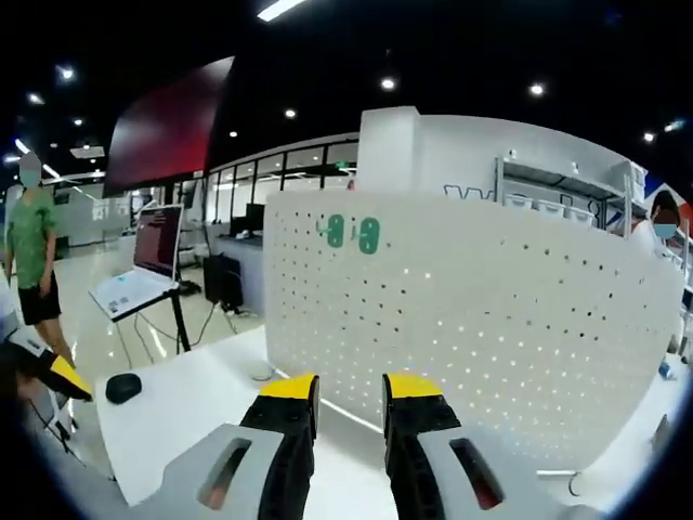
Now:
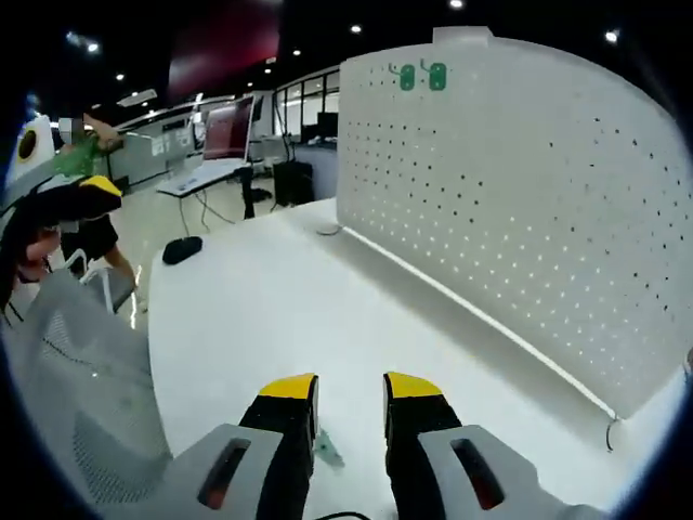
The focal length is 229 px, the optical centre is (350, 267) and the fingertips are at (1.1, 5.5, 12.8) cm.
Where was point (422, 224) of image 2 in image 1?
[357, 370]
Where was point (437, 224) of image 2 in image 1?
[372, 369]
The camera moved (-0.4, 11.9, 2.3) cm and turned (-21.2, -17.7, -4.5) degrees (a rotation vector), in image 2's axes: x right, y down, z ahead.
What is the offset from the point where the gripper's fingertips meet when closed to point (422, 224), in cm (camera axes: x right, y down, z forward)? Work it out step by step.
Match in image 1: (357, 370)
Lens distortion: too large to triangulate
Depth by eye ≈ 33.1 cm
Right of the camera ≈ 11.0 cm
Down from the camera ≈ -6.5 cm
From the fingertips = (right, down, depth) - fingertips = (11.0, -6.5, 33.1) - (1.1, 5.5, 12.8) = (9.9, -12.0, 20.3) cm
Is that point where the fingertips would close? no
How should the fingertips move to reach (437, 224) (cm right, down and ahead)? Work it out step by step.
Match in image 1: (372, 369)
Lens distortion: too large to triangulate
Depth by eye ≈ 31.0 cm
Right of the camera ≈ 12.6 cm
Down from the camera ≈ -6.2 cm
From the fingertips = (right, down, depth) - fingertips = (12.6, -6.2, 31.0) - (1.1, 5.5, 12.8) = (11.5, -11.7, 18.2) cm
Is that point where the fingertips would close? no
